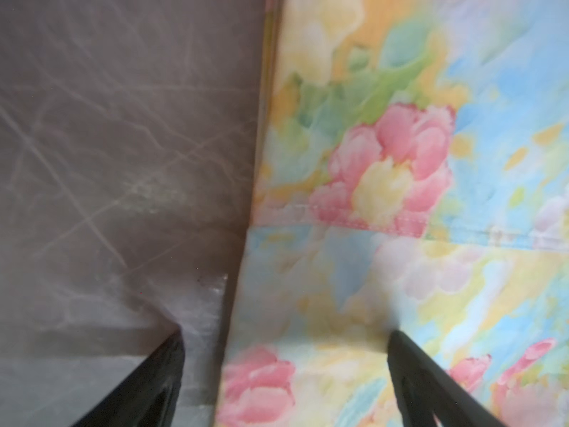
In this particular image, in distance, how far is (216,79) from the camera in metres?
0.069

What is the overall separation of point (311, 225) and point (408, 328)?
60 mm

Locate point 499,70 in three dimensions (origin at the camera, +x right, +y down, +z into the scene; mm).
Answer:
(58, -36, 63)

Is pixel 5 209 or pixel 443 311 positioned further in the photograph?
pixel 443 311

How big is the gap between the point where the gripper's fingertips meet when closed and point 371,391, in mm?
45

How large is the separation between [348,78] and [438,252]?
0.214 ft

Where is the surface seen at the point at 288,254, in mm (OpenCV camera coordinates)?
(1, 13, 82)

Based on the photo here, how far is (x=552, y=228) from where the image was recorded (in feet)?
0.295

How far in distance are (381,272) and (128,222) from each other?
0.287 ft

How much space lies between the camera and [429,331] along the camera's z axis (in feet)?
0.326

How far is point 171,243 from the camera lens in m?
0.083

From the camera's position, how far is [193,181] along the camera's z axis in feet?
0.255

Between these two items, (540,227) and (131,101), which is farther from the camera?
(540,227)

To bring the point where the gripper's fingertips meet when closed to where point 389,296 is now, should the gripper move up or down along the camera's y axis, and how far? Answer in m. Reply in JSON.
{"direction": "up", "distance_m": 0.020}

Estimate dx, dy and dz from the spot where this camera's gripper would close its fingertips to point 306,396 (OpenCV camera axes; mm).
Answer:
(9, 21, 5)

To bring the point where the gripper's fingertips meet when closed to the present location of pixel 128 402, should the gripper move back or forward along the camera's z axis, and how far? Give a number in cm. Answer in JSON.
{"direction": "back", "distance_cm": 3.1}

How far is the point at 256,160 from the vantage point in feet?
0.257

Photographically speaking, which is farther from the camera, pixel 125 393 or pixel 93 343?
pixel 93 343

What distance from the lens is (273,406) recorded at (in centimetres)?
9.9

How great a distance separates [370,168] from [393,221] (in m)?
0.020

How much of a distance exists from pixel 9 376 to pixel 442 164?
162mm

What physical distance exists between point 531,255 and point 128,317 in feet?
0.512

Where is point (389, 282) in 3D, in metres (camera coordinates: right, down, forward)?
(0.039, 0.024, 0.089)

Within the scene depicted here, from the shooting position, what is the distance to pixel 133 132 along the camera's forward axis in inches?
2.73

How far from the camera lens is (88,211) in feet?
0.243
